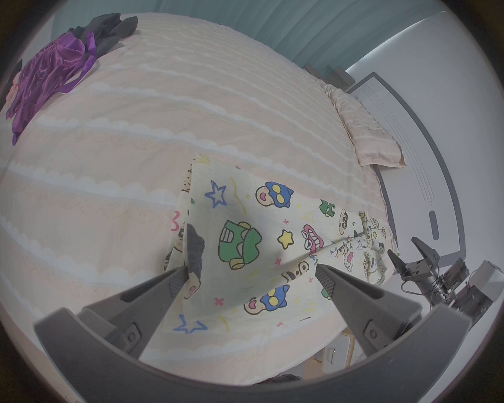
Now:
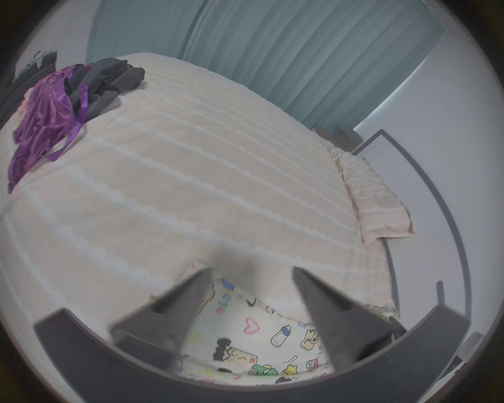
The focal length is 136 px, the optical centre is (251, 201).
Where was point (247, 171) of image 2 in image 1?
[256, 84]
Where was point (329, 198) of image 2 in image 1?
[325, 120]
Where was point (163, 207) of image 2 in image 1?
[195, 97]
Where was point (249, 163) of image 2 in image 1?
[255, 79]
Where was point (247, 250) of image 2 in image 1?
[270, 132]
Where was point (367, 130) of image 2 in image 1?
[359, 72]
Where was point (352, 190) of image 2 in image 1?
[345, 120]
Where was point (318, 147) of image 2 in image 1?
[311, 82]
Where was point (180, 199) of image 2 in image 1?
[208, 93]
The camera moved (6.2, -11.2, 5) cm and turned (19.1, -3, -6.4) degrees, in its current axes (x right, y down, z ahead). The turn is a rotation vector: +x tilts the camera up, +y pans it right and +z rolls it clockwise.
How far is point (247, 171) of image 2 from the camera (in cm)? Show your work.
In image 1: (256, 84)
Lens distortion: too large to triangulate
Depth ≈ 29.4 cm
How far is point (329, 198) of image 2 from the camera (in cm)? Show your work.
In image 1: (325, 120)
Lens distortion: too large to triangulate
Depth ≈ 44.0 cm
